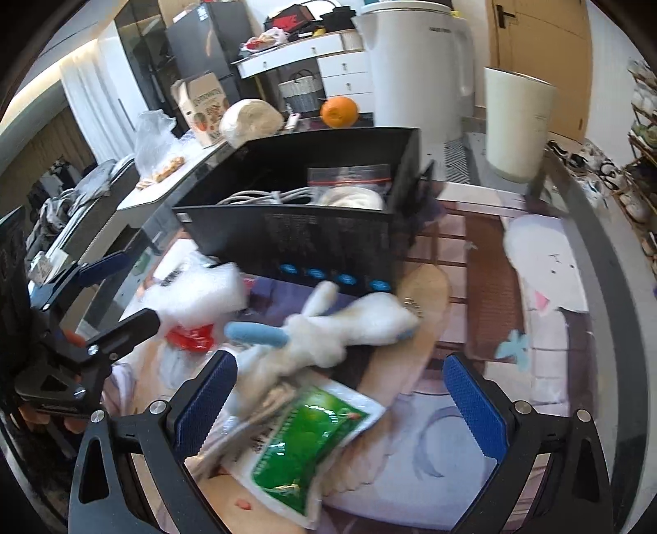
How much more remote from the camera is the black box seen at x=311, y=234 than the green pouch seen at x=308, y=435, in mm? Answer: 23
does pixel x=217, y=485 exceed 55 millimeters in distance from the camera Answer: yes
Check whether the distance from the camera to pixel x=531, y=391 is below 60 millimeters. Answer: no
How far is pixel x=411, y=299 from me, looking through this camera, in mm? Answer: 164
What is the depth value of pixel x=426, y=213, in mm? Answer: 211
If you measured from the camera, how much farther would pixel x=305, y=294 be than pixel x=502, y=323, in mm? Answer: 43
Guess how far pixel x=255, y=426 is from the lens. [mm] Answer: 118
